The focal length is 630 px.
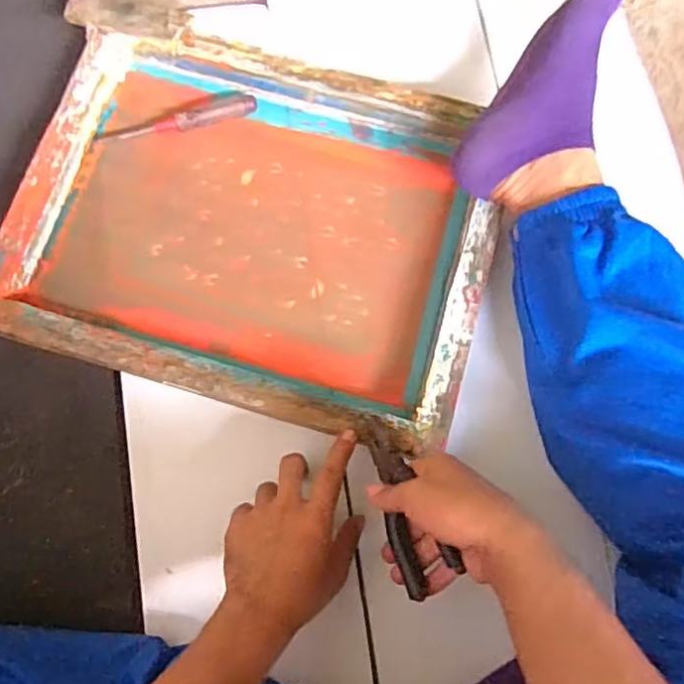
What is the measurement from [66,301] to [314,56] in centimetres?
37.5

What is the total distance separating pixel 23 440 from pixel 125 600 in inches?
7.11

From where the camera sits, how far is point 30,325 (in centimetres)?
56.7

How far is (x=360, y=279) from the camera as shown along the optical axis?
25.21 inches

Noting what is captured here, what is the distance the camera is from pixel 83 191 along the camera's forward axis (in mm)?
632

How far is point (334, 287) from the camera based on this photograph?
2.094 ft

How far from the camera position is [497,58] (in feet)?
2.338

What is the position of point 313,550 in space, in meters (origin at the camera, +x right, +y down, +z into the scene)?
(-0.026, 0.166, 0.497)

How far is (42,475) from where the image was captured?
577 millimetres

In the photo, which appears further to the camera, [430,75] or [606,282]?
[430,75]

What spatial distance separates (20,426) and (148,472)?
0.135 metres

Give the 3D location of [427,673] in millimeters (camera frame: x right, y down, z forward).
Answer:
(73, 299, 574)

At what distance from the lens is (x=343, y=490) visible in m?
0.587

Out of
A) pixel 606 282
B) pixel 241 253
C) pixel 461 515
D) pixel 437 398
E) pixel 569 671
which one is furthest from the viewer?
pixel 241 253

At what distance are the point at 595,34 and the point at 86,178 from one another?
19.84 inches

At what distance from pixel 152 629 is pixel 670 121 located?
0.733 meters

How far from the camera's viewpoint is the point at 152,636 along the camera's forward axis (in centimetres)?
52.5

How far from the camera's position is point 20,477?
22.62 inches

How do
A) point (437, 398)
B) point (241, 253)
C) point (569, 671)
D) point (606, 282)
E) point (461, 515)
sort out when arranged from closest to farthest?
point (569, 671), point (461, 515), point (606, 282), point (437, 398), point (241, 253)

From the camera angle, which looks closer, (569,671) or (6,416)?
(569,671)

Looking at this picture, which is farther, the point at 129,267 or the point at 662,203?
the point at 662,203

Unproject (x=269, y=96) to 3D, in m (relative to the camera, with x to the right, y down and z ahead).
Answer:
(-0.082, -0.263, 0.676)

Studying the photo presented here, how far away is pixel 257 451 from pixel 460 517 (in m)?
0.224
